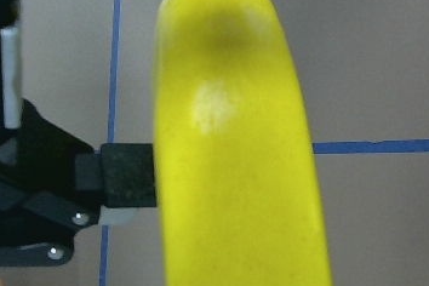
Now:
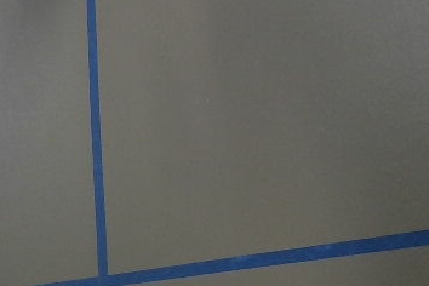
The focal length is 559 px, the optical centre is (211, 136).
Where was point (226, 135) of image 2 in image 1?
out of view
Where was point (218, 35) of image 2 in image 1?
out of view
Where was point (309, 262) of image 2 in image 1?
out of view
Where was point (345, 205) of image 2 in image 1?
out of view
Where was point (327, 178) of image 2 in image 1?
out of view
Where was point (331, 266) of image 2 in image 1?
out of view
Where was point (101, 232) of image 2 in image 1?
out of view
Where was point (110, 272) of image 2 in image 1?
out of view
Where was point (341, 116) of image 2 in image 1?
out of view
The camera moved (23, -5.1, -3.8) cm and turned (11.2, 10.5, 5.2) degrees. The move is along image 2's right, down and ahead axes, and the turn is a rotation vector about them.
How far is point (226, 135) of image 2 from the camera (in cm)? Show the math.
Same point in image 1: out of view, so can't triangulate
Depth: about 45.2 cm
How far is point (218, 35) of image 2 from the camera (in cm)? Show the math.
Same point in image 1: out of view, so can't triangulate
Depth: about 47.7 cm
